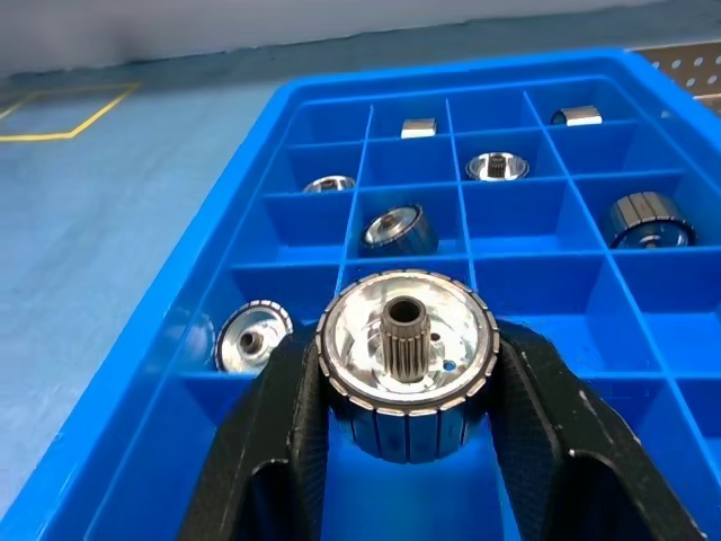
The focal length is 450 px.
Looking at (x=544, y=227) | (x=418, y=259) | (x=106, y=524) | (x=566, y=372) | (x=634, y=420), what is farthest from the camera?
(x=544, y=227)

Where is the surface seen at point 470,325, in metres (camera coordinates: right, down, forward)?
(0.022, 0.011, 0.090)

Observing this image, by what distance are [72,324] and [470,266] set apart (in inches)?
8.15

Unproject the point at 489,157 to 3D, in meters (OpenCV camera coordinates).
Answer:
(0.070, -0.063, 0.243)

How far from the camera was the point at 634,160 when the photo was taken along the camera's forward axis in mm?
237

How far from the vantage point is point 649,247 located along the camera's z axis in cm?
18.4

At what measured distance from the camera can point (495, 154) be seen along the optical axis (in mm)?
244

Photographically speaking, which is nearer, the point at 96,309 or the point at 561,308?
the point at 561,308

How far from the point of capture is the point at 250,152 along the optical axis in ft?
0.74

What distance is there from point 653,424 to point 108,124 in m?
0.51

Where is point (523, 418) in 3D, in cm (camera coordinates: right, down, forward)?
(2.7, 2.5, 7.3)

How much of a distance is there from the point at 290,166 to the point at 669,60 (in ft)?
0.97

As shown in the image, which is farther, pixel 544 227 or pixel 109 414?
pixel 544 227

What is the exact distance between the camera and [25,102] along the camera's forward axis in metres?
0.54

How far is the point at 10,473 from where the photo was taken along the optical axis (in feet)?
0.57

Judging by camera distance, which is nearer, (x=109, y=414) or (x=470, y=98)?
(x=109, y=414)

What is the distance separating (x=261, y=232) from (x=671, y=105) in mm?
209

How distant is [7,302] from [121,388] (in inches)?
7.55

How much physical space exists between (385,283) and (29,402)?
0.19m

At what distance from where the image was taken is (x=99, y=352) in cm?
21.4

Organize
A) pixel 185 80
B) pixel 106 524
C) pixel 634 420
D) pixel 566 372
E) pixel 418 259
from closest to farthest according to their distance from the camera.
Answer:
pixel 566 372 < pixel 106 524 < pixel 634 420 < pixel 418 259 < pixel 185 80

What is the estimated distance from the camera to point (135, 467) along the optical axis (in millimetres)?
123

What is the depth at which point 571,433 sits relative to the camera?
0.06 meters
